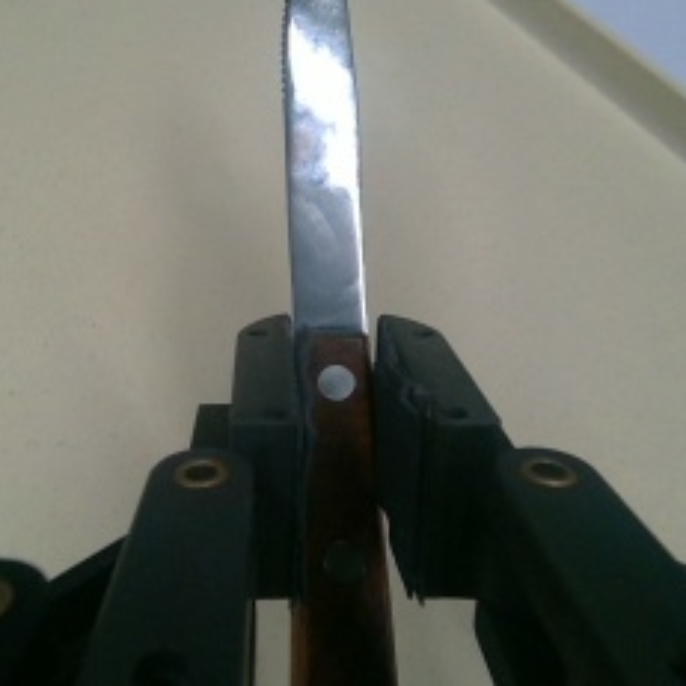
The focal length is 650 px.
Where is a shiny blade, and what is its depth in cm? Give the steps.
Location: (319, 96)
Edges: (288, 156), (356, 153)
Apparent size = sqrt((356 - 288)^2 + (156 - 153)^2) = 68 px
Real size ≈ 1.1 cm
Depth = focal length * real size / apparent size = 650 * 1.1 / 68 = 10.5 cm
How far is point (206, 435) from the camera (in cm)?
8.6
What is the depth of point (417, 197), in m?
0.18
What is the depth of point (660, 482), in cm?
14.8
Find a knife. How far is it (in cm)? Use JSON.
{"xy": [343, 625], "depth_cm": 8.0}
